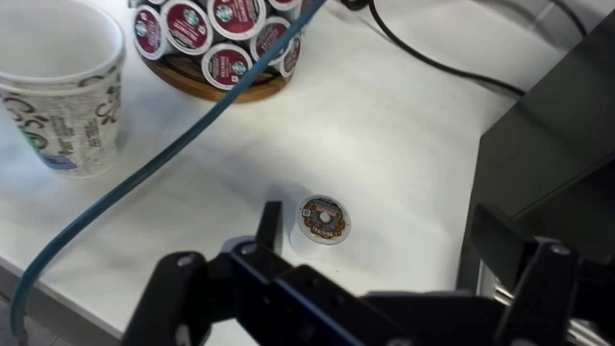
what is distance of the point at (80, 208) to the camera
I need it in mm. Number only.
282
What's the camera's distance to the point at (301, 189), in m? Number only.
0.361
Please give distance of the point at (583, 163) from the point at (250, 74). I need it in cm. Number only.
27.5
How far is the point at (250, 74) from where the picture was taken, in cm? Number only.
28.7
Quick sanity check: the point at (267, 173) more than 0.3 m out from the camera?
Yes
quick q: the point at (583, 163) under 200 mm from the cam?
No
